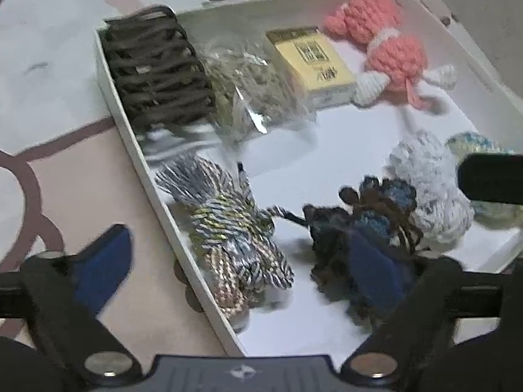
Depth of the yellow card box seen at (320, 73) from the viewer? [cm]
Roughly 34.8 centimetres.
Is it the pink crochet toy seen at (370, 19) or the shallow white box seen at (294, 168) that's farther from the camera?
The pink crochet toy.
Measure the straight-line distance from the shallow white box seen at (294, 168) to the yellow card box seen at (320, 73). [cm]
Roughly 8.1 centimetres.
